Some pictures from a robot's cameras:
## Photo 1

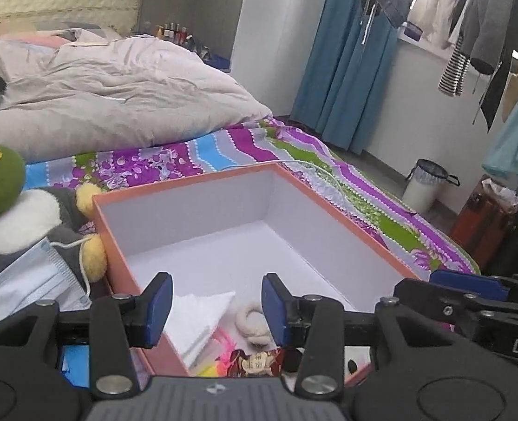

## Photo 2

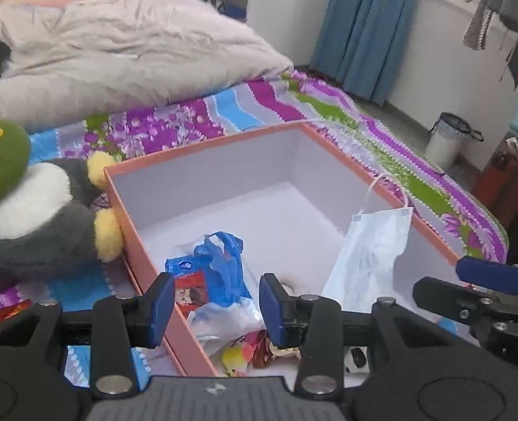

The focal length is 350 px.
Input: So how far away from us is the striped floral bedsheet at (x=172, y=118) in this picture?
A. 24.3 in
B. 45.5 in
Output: A.
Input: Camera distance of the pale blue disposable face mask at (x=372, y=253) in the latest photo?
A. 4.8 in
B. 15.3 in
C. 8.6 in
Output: B.
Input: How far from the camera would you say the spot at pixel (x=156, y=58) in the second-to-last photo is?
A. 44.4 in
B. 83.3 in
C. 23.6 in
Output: A.
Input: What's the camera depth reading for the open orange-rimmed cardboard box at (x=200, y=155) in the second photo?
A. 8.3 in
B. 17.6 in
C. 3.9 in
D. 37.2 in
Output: B.
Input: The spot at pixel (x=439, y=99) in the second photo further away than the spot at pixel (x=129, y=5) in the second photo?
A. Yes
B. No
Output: A.
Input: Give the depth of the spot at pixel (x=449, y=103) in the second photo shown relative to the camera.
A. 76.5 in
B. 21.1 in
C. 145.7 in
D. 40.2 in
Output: A.
